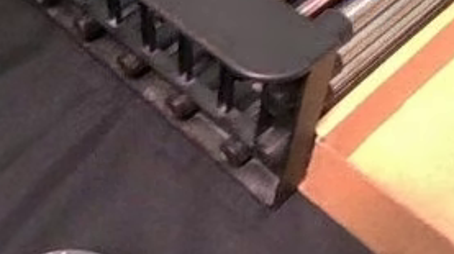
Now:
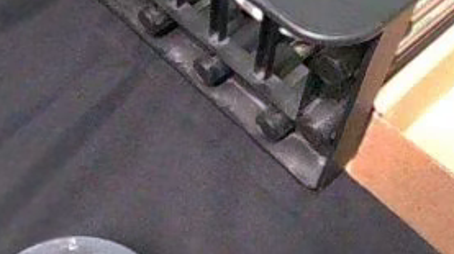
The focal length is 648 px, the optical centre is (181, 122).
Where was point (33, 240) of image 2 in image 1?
out of view
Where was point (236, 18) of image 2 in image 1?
[202, 61]
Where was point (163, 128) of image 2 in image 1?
[140, 157]
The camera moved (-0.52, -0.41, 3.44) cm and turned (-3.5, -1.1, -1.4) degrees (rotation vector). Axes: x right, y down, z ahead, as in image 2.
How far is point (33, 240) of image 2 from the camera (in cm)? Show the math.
Same point in image 1: out of view, so can't triangulate
Estimated depth ≈ 20.9 cm
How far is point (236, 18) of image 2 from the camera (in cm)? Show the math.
Same point in image 1: (202, 61)
Lens distortion: small
Without the rotation = (202, 61) rotated by (3.5, 1.1, 1.4) degrees = (217, 21)
Disparity in x = 217 − 236 = -19 px
Pixels from centre = 217 − 181 = 36 px
Depth = (focal length × move right − pixels from centre × move ahead) ÷ disparity = (648 × (-0.52) − 36 × 3.44) ÷ (-19) = (-336.96 − 123.84) ÷ (-19) = -460.8 ÷ (-19) = 24.3 cm
